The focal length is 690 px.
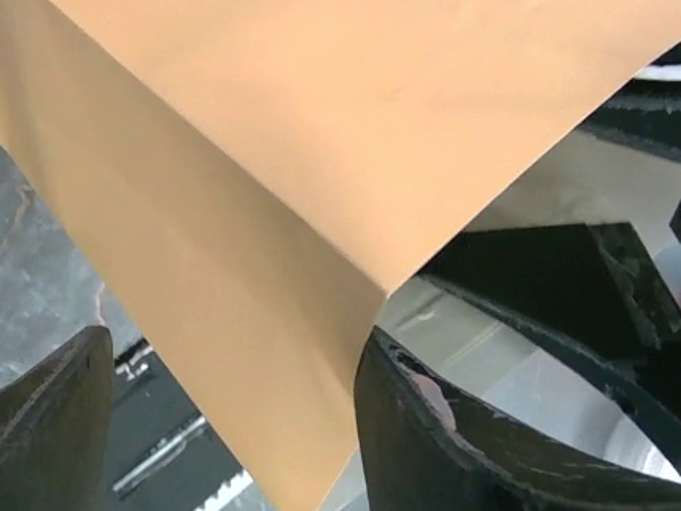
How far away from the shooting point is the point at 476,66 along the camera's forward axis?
140 mm

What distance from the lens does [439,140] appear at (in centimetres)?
13.1

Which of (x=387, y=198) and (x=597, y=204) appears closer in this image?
(x=387, y=198)

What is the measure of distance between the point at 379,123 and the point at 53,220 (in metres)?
0.277

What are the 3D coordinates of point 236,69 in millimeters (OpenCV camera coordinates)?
(-21, -37, 135)

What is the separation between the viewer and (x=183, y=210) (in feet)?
0.490

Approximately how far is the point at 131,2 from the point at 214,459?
0.355 metres

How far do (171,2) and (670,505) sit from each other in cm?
13.1

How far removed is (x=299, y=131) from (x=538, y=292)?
0.128 m

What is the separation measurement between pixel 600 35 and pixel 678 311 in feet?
0.369

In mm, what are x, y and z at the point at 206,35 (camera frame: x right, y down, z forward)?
(-28, -45, 139)

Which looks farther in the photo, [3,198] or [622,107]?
[3,198]

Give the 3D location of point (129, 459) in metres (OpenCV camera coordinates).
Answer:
(-0.128, 0.124, 0.404)

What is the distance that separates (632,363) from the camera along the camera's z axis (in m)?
0.214

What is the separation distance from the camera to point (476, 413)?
9.9 centimetres

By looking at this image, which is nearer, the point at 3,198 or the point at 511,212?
the point at 511,212

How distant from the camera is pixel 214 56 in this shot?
13.7 centimetres

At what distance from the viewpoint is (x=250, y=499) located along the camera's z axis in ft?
1.521

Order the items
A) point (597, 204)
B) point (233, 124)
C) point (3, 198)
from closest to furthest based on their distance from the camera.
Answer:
point (233, 124), point (597, 204), point (3, 198)

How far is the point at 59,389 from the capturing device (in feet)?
0.322

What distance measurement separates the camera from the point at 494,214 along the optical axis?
0.251 m

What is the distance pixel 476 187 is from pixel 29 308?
11.89 inches

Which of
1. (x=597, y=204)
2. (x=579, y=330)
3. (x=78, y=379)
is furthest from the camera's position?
(x=597, y=204)
